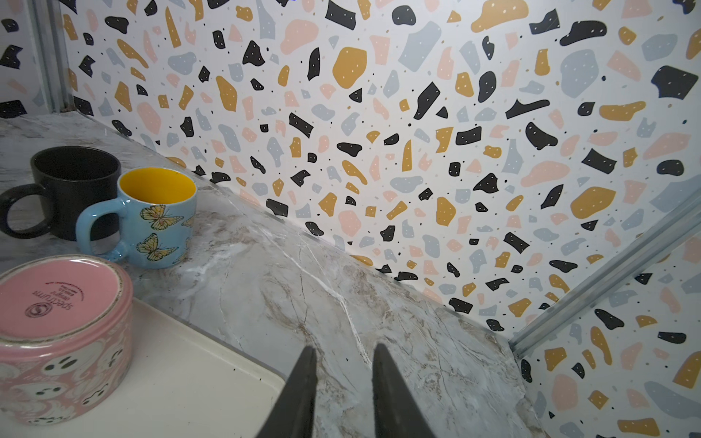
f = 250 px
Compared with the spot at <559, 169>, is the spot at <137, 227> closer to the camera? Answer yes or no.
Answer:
yes
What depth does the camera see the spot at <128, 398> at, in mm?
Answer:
248
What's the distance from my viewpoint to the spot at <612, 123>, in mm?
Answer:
402
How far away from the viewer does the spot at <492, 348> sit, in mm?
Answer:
543
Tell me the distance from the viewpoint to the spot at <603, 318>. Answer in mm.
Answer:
485
